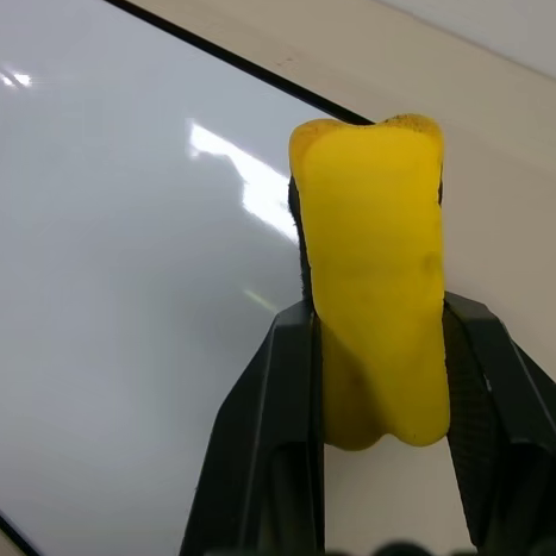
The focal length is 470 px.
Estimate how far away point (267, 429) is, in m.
0.062
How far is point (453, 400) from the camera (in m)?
0.080
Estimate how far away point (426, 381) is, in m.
0.081
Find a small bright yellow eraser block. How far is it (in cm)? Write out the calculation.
Pixel: (367, 181)
Edges: (365, 126), (382, 434)
Span in pixels = √((382 - 365)² + (434 - 126)²) = 308 px
Actual span ≈ 5.4 cm
Depth = focal length · actual span / span in pixels = 470 · 5.4 / 308 = 8.2 cm
